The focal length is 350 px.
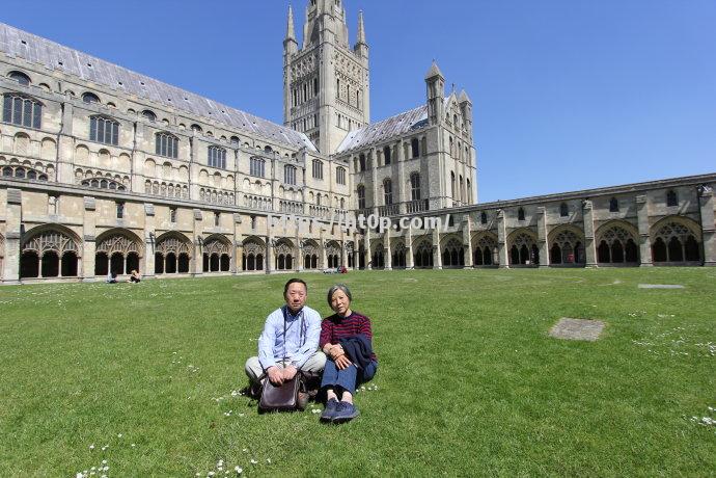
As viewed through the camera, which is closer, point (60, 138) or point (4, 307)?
point (4, 307)

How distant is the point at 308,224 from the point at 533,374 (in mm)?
41755

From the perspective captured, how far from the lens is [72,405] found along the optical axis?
4473mm

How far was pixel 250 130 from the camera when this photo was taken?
5788 cm

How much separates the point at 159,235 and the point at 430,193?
36300 mm

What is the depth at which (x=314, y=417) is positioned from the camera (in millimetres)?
4176

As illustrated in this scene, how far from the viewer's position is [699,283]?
14.5 m

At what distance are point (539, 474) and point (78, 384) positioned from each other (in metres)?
6.08

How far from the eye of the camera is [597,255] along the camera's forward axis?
33.6 meters

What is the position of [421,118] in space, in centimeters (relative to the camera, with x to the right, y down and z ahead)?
(1062, -1995, 5831)

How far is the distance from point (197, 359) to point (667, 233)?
3818cm

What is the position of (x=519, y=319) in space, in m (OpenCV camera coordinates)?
(4.05, 2.02, 8.79)

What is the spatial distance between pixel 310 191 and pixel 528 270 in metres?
35.8

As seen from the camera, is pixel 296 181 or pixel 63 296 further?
pixel 296 181

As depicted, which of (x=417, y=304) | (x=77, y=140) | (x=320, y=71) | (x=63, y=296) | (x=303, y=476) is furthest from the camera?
(x=320, y=71)

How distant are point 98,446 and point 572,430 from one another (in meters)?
4.90

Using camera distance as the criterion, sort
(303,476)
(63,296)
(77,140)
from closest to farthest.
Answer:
(303,476)
(63,296)
(77,140)

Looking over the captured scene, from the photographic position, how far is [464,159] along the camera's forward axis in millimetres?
58219

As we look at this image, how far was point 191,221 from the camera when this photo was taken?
1339 inches

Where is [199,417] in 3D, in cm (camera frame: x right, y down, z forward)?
(-188, 211, 415)

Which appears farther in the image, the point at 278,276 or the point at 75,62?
the point at 75,62

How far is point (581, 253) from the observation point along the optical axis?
113 feet

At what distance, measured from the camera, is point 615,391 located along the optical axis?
459cm
